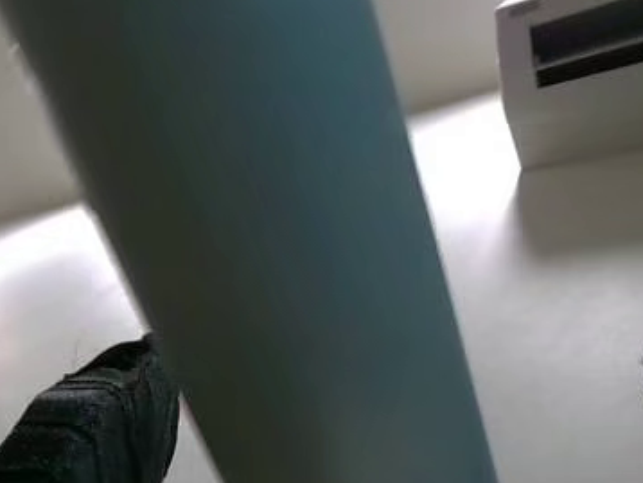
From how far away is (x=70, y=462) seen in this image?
2.74 inches

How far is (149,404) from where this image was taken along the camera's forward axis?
0.09m

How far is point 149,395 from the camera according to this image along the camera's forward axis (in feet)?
0.29

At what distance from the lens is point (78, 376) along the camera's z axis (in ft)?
0.28

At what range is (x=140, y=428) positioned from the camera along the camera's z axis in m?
0.08
